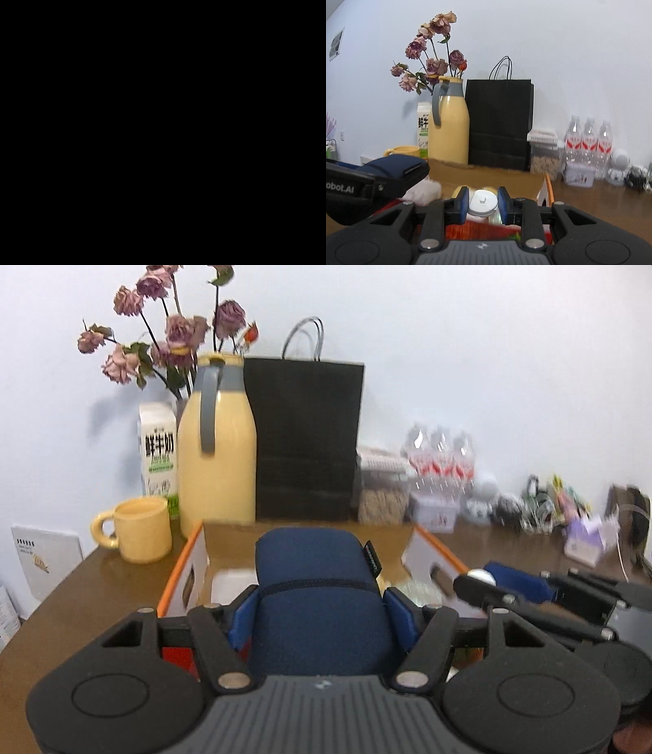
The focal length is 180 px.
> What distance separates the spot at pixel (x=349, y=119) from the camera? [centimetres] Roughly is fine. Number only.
116
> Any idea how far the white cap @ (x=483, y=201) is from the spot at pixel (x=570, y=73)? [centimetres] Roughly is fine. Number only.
65
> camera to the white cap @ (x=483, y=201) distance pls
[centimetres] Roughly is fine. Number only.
13
